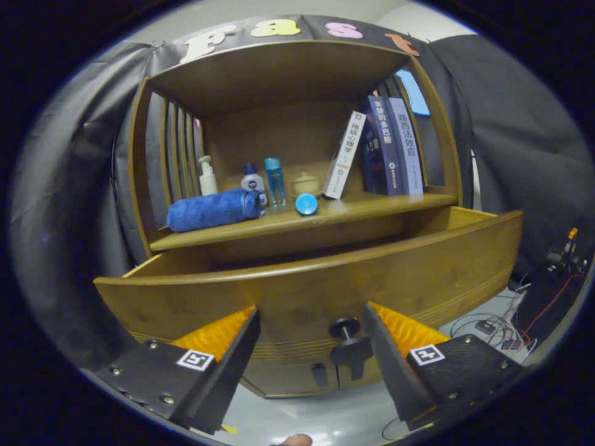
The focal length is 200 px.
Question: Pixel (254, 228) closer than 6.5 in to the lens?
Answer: no

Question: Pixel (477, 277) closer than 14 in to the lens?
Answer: yes

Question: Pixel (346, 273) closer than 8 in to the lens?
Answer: yes

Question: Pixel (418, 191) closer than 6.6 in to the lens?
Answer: no

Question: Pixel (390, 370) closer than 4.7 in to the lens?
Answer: yes

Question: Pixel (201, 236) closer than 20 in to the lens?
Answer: yes

